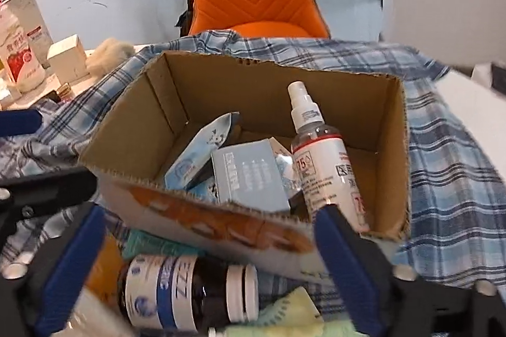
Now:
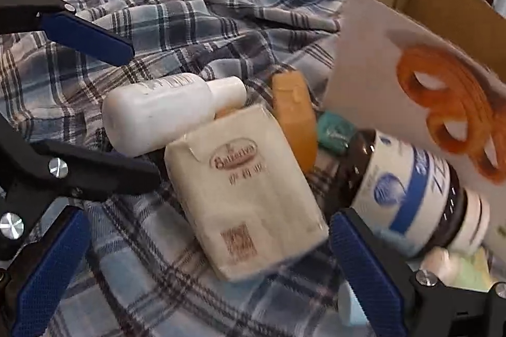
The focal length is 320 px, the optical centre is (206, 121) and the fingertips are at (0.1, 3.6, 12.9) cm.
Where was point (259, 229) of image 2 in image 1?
out of view
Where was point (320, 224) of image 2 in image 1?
[124, 333]
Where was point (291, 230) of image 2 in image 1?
out of view
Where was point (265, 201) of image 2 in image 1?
[84, 331]
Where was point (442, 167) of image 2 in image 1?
[186, 274]
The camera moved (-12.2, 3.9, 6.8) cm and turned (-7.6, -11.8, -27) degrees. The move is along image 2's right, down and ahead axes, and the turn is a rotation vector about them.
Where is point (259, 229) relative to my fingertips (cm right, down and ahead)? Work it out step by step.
Match in image 1: out of view, so can't triangulate
Depth ≈ 13.4 cm
Right of the camera ≈ 2.3 cm
Down from the camera ≈ 4.8 cm
Offset = (right, down, depth) - fingertips = (2.3, 4.8, 13.4) - (0.1, 3.6, 12.9) = (2.2, 1.2, 0.5) cm
Between the fingers? maybe
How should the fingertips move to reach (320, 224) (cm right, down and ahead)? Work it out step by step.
Match in image 1: (124, 333)
Lens distortion: too large to triangulate
Depth ≈ 12.9 cm
Right of the camera ≈ 5.0 cm
Down from the camera ≈ 4.5 cm
Offset = (right, down, depth) - fingertips = (5.0, 4.5, 12.9) - (0.1, 3.6, 12.9) = (4.9, 0.9, 0.0) cm
Between the fingers? maybe
